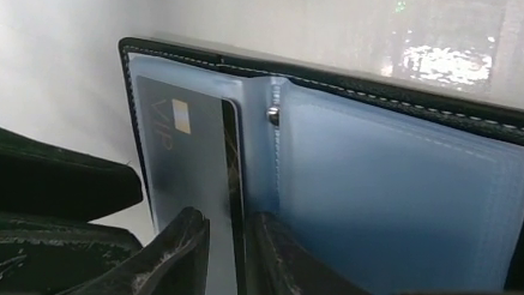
> Measured horizontally, which side edge of the photo is a longer distance from the black bifold card holder at column 417, row 191: left or right?
a) left b) right
a
> Suppose you stand behind the camera facing the same way. Which shoulder, right or left, is the black bifold card holder at column 417, row 191 farther from?
a) left b) right
a
